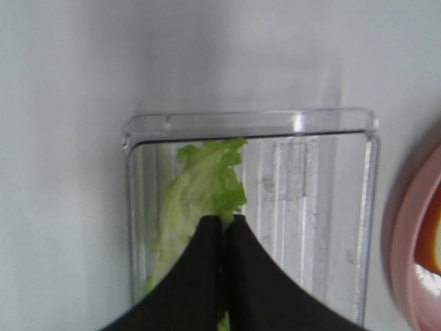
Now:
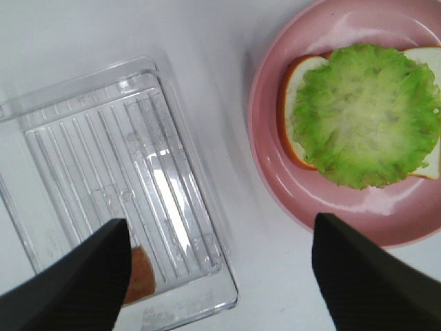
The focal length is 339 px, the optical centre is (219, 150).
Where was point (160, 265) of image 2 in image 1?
out of view
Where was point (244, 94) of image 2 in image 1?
[396, 171]
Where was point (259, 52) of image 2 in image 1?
[426, 129]
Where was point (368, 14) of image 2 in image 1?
out of view
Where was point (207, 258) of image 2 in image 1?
out of view
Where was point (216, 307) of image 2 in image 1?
out of view
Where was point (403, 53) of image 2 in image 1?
out of view
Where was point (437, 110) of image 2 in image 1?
out of view
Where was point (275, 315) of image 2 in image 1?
out of view
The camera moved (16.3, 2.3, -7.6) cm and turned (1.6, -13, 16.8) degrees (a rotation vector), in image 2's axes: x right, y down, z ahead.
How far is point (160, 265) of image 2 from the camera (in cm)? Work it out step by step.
In image 1: out of view, so can't triangulate
Depth by eye ~ 30.1 cm
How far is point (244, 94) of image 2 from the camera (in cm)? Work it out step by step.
In image 1: (396, 171)
Lens distortion: small
Corrected for the turn = (396, 171) rotated by (-1.6, 13, -16.8) degrees = (508, 111)
Shift in x = 508 - 244 = 264 px
Pixels from centre = 508 - 219 = 289 px
Depth = (focal length * move right - pixels from centre * move ahead) / shift = (339 * 16.3 - 289 * (-7.6)) / 264 = (5525.7 - (-2196.4)) / 264 = 7722.1 / 264 = 29.3 cm
